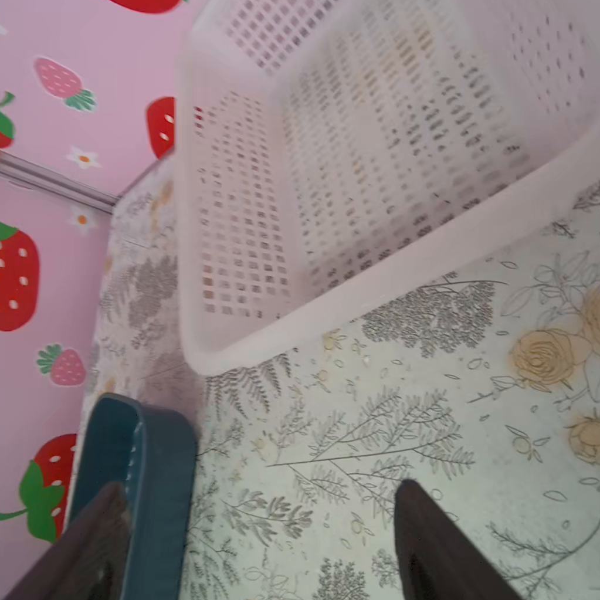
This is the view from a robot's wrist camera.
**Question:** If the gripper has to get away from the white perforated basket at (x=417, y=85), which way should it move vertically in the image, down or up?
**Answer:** down

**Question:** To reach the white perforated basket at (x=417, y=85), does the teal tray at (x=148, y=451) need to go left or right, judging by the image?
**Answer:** right

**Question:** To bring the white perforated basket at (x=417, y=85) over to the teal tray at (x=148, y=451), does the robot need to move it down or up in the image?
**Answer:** down

